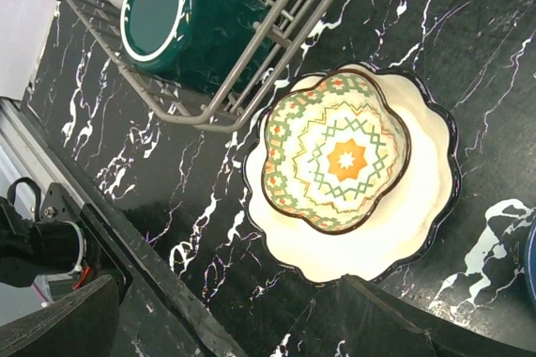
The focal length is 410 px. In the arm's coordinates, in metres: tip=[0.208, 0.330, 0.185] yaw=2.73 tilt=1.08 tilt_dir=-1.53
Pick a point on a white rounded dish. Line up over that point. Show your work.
White rounded dish: pixel (364, 253)
Spot straight below the gripper: (374, 261)
Error right in the picture ≈ 0.011 m, after correcting for the viewing angle (in raw pixels, the point is left of the landing spot)
Error up in the picture ≈ 0.007 m
Picture right, in the arm's axes = (cos(yaw), sin(yaw)) = (cos(2.73), sin(2.73)) = (-0.916, 0.400)
Picture up, in the arm's axes = (-sin(yaw), cos(yaw)) = (-0.400, -0.916)
Move = error right * picture right + error up * picture up = 0.011 * (-0.916, 0.400) + 0.007 * (-0.400, -0.916) = (-0.013, -0.002) m
New position = tip + move = (0.208, 0.330) + (-0.013, -0.002) = (0.195, 0.328) m
Distance to move = sqrt((-0.013)^2 + (-0.002)^2) = 0.013 m
Already lined up (within 0.02 m)? 0.013 < 0.02, so yes
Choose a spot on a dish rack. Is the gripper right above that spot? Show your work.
Dish rack: pixel (287, 23)
Spot straight below the gripper: (374, 261)
Error right in the picture ≈ -0.063 m
Error up in the picture ≈ 0.187 m
Picture right, in the arm's axes = (cos(yaw), sin(yaw)) = (cos(2.73), sin(2.73)) = (-0.916, 0.400)
Picture up, in the arm's axes = (-sin(yaw), cos(yaw)) = (-0.400, -0.916)
Move = error right * picture right + error up * picture up = -0.063 * (-0.916, 0.400) + 0.187 * (-0.400, -0.916) = (-0.017, -0.196) m
New position = tip + move = (0.208, 0.330) + (-0.017, -0.196) = (0.191, 0.134) m
Distance to move = sqrt((-0.017)^2 + (-0.196)^2) = 0.197 m
Lined up (within 0.02 m)? 0.197 >= 0.02, so no
